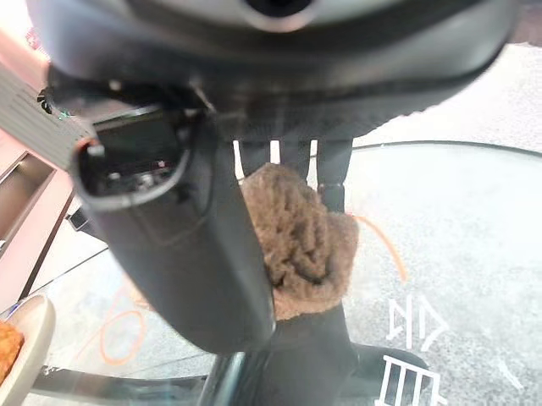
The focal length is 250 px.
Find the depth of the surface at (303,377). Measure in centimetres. 17.2 cm.
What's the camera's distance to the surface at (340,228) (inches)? 3.9 in.
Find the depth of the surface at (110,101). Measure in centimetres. 5.4 cm.
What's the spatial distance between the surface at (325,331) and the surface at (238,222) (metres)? 0.145 m.
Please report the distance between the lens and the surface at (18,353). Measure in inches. 11.1 in.
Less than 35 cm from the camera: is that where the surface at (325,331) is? Yes.
